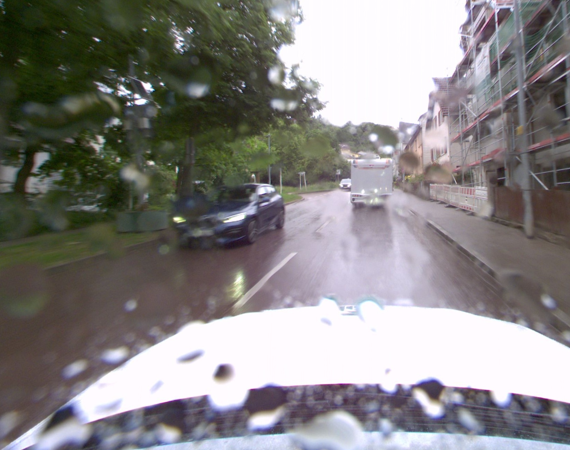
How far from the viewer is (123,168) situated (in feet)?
64.9

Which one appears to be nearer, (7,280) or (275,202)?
(7,280)

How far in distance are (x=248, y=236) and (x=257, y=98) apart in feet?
21.4

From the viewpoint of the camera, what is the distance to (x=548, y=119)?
12.0 m

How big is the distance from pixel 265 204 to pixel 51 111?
6.85 m

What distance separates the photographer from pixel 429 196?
2231 cm

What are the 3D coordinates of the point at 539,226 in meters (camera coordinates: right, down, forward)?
(5.85, 0.09, 7.00)

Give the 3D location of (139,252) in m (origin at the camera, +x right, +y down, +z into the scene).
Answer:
(-2.97, 0.51, 8.11)

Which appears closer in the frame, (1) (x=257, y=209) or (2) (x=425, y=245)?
(2) (x=425, y=245)

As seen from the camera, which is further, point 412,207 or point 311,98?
point 412,207

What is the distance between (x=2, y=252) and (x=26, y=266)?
113cm

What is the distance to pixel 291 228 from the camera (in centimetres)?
1096

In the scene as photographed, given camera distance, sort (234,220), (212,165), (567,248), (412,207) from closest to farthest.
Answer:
(567,248) < (234,220) < (412,207) < (212,165)

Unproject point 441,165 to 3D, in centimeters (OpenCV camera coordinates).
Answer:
(1234, -458, 2477)

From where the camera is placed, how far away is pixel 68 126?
44.3 feet

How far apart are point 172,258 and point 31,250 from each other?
7.92ft

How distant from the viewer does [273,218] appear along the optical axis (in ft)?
32.8

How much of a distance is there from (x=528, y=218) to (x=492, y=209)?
9.67 ft

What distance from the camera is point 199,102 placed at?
12.0m

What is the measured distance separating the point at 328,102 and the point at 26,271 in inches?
453

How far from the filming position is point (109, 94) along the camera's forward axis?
8.60m

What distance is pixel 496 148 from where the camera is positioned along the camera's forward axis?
49.5 ft

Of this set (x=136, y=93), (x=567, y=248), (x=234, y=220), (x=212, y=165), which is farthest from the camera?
(x=212, y=165)
